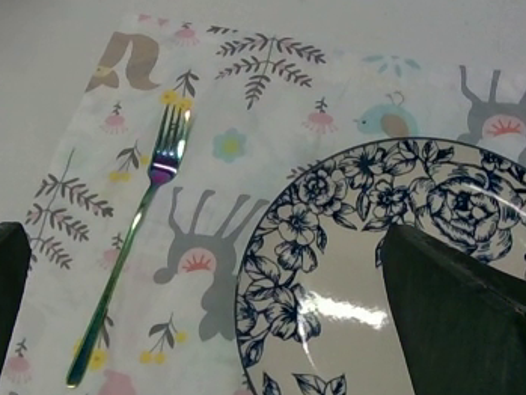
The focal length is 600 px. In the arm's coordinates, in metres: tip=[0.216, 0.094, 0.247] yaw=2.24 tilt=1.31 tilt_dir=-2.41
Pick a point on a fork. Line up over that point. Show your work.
Fork: at (160, 174)
Going straight down, the gripper lands at: (308, 352)
Error right in the picture ≈ -0.101 m
Error up in the picture ≈ 0.132 m
Picture right, in the arm's axes = (cos(yaw), sin(yaw)) = (cos(2.24), sin(2.24)) = (-0.620, 0.784)
Picture up, in the arm's axes = (-sin(yaw), cos(yaw)) = (-0.784, -0.620)
Move = error right × picture right + error up × picture up = -0.101 × (-0.620, 0.784) + 0.132 × (-0.784, -0.620) = (-0.041, -0.161) m
Target = tip + move = (0.216, 0.094) + (-0.041, -0.161) = (0.175, -0.067) m
Distance to move = √((-0.041)² + (-0.161)²) = 0.166 m
Lined up before moving (within 0.02 m)? 0.166 ≥ 0.02, so no
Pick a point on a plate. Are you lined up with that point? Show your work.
Plate: at (357, 361)
Going straight down, the gripper lands at: (308, 352)
Error right in the picture ≈ 0.028 m
Error up in the picture ≈ -0.006 m
Picture right, in the arm's axes = (cos(yaw), sin(yaw)) = (cos(2.24), sin(2.24)) = (-0.620, 0.784)
Picture up, in the arm's axes = (-sin(yaw), cos(yaw)) = (-0.784, -0.620)
Move = error right × picture right + error up × picture up = 0.028 × (-0.620, 0.784) + (-0.006) × (-0.784, -0.620) = (-0.013, 0.026) m
Target = tip + move = (0.216, 0.094) + (-0.013, 0.026) = (0.203, 0.120) m
Distance to move = √((-0.013)² + 0.026²) = 0.029 m
Lined up (within 0.02 m)? 0.029 ≥ 0.02, so no
